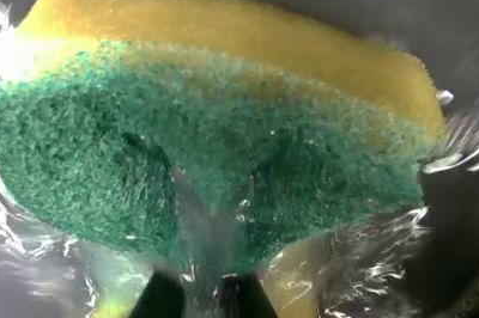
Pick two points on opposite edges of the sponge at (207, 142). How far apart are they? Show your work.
True size ≈ 5.7 cm
Edge pixels: (166, 261), (256, 1)
Apparent size = √((256 - 166)² + (261 - 1)²) = 275 px
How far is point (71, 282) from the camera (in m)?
0.11
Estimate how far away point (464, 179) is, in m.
0.09
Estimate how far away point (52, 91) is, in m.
0.07
